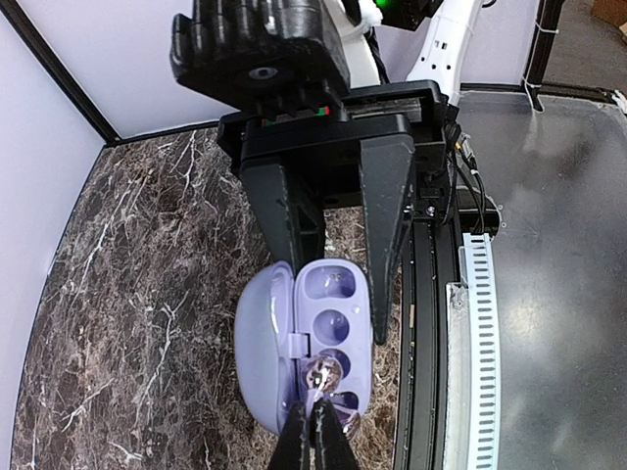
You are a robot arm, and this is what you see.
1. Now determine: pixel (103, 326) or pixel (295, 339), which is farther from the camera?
pixel (103, 326)
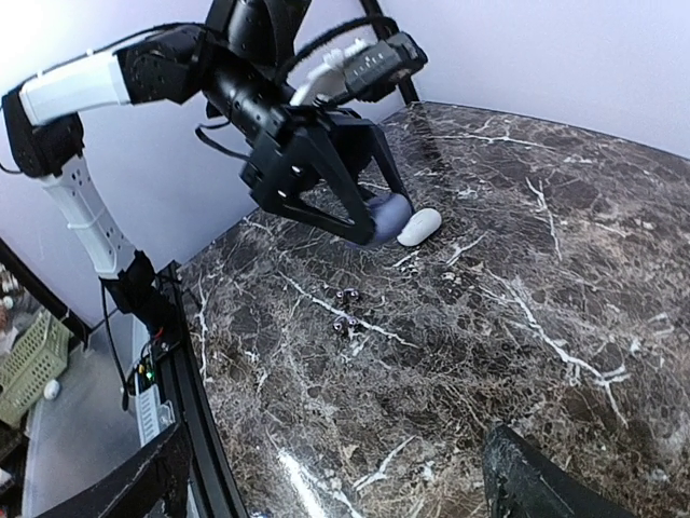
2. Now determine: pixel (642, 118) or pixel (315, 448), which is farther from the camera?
pixel (642, 118)
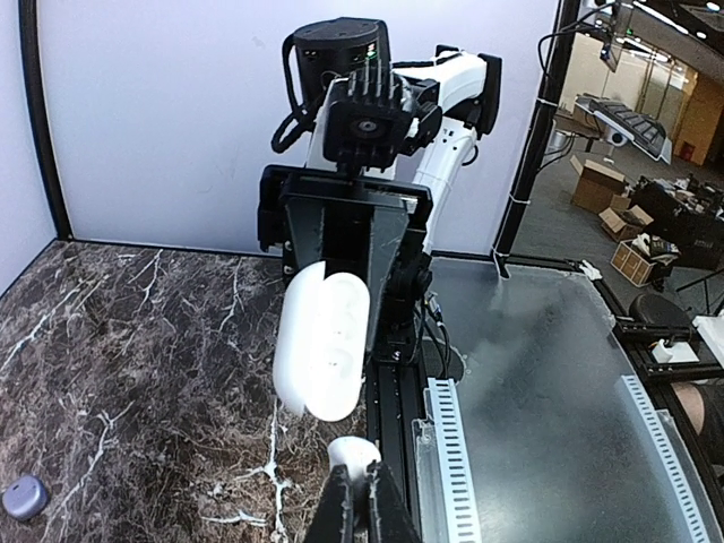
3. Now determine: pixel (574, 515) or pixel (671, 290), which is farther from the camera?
pixel (671, 290)
